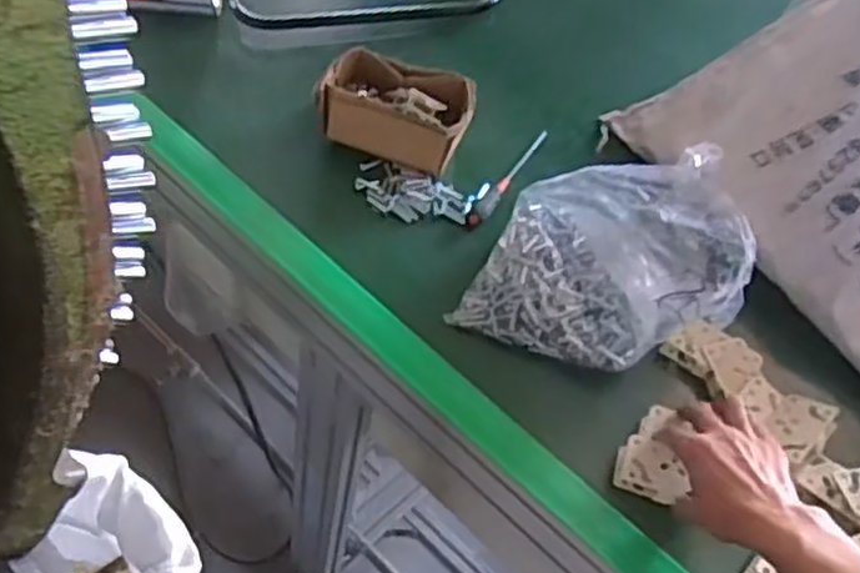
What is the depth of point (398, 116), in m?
0.830
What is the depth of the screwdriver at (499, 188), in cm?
85.4
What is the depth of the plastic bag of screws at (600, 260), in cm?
73.7
